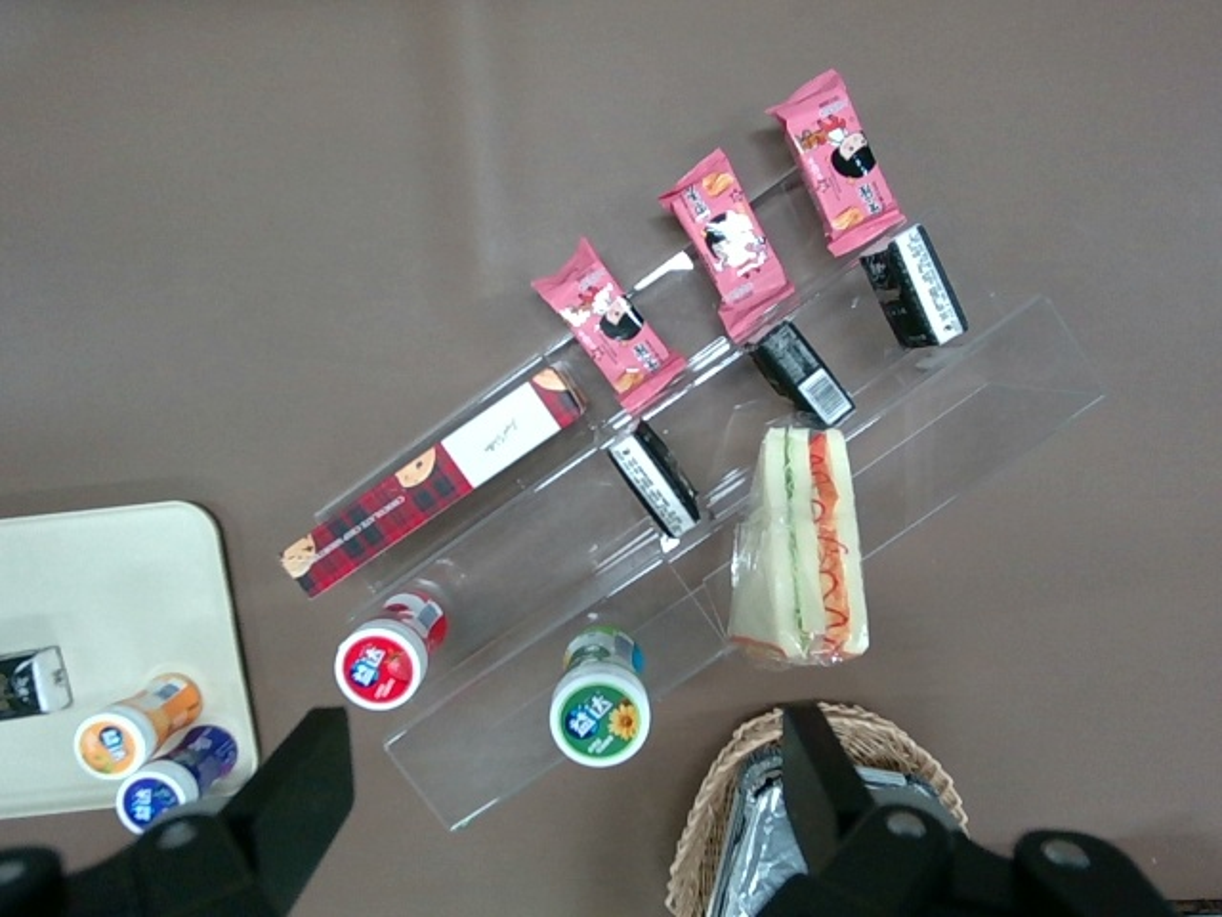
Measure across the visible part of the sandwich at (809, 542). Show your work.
Actual span ≈ 7.2 cm
Endpoints: (736, 542), (860, 542)
Apparent span = 860 − 736 = 124 px
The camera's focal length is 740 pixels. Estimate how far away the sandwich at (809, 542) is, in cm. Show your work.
Distance = focal length × actual span / apparent span = 740 × 7.2 / 124 = 43.0 cm
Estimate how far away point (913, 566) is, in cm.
62.6
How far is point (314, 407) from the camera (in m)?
0.617
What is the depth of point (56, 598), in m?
0.636
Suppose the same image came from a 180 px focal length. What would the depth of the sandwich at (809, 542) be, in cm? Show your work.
Distance = focal length × actual span / apparent span = 180 × 7.2 / 124 = 10.5 cm
